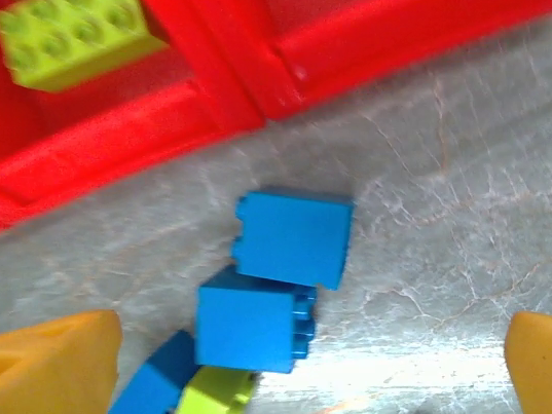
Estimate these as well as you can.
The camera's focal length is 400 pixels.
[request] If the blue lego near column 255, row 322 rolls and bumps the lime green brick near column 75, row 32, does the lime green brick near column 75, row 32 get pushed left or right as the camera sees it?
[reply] left
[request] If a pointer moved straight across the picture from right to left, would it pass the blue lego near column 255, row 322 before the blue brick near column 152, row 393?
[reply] yes
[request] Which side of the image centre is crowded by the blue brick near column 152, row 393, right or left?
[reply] left
